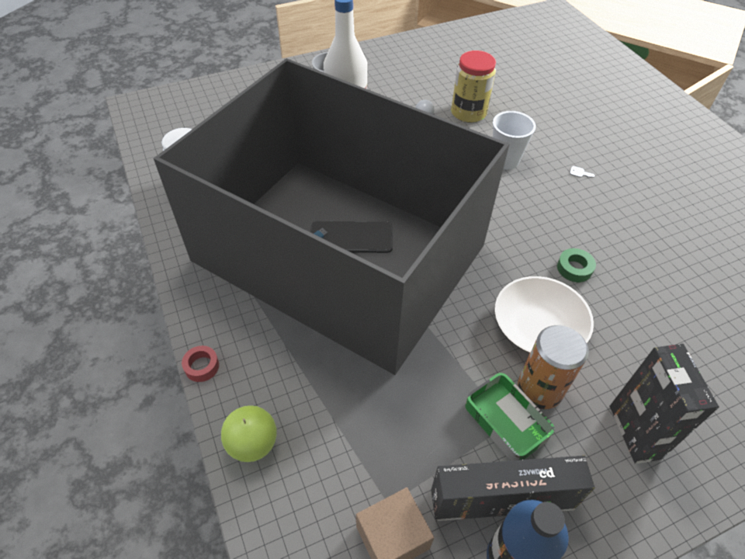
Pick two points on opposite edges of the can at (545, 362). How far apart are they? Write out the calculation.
True span ≈ 6.2 cm
Edge pixels: (530, 353), (573, 379)
Span in the image = √((573 - 530)² + (379 - 353)²) = 50 px
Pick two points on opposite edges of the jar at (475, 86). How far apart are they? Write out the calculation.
True span ≈ 7.2 cm
Edge pixels: (455, 83), (491, 89)
Span in the image = √((491 - 455)² + (89 - 83)²) = 36 px
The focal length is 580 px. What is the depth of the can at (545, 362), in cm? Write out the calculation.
Distance = focal length · true span / span in the image = 580 · 6.2 / 50 = 71.9 cm
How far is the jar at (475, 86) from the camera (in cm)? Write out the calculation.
Distance = focal length · true span / span in the image = 580 · 7.2 / 36 = 116.0 cm
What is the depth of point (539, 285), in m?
0.923
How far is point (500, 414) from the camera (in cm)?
80.4
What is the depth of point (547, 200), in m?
1.072
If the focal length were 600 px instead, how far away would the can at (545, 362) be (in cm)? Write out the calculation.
Distance = focal length · true span / span in the image = 600 · 6.2 / 50 = 74.4 cm
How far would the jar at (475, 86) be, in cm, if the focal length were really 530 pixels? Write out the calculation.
Distance = focal length · true span / span in the image = 530 · 7.2 / 36 = 106.0 cm
